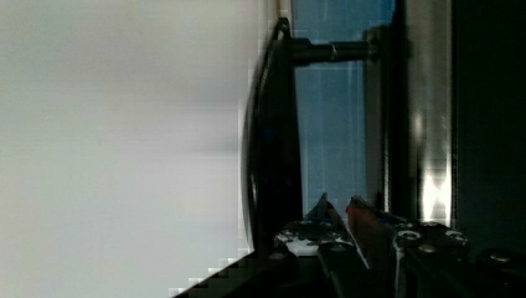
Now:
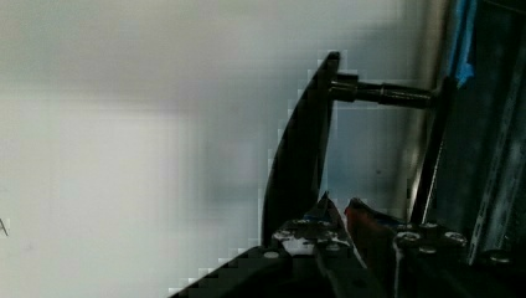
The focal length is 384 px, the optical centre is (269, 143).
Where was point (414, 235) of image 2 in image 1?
on the gripper
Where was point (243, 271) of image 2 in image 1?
on the gripper
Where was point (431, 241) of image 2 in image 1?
on the gripper
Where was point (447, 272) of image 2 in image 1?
on the gripper
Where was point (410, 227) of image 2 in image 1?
on the gripper
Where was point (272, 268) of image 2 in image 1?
on the gripper
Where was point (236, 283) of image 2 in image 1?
on the gripper
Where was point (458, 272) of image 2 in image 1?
on the gripper
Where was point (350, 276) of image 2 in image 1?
on the gripper
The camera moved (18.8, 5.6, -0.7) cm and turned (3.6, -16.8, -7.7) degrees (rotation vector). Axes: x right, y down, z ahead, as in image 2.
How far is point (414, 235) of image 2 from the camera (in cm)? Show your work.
Same point in image 1: it moves with the camera, so can't triangulate
Depth ≈ 12.8 cm
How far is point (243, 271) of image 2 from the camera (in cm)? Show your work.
Same point in image 1: it moves with the camera, so can't triangulate
Depth ≈ 9.9 cm
